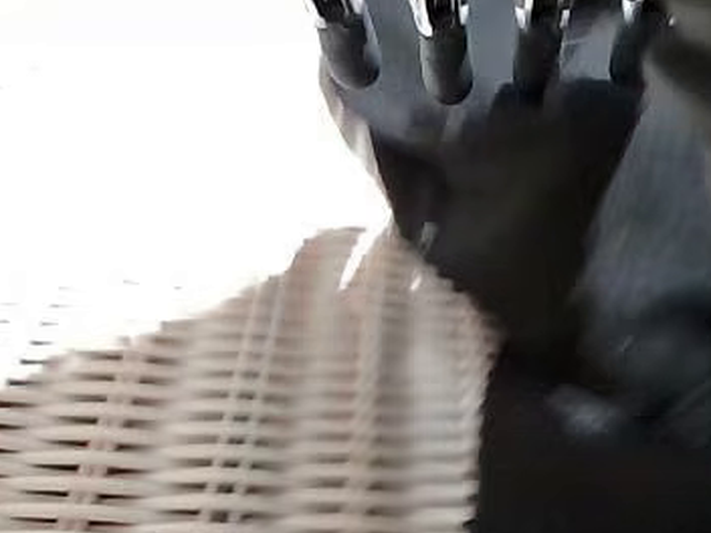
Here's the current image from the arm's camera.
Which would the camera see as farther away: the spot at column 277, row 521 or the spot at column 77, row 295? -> The spot at column 77, row 295.
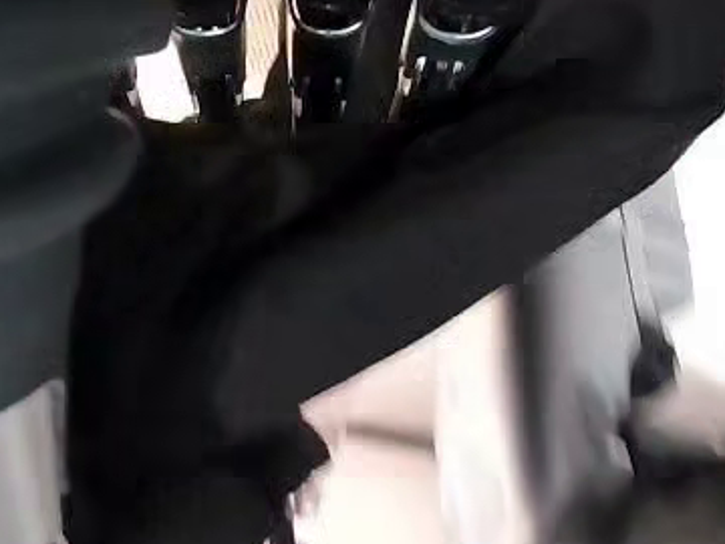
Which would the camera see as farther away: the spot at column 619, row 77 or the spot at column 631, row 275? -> The spot at column 631, row 275.
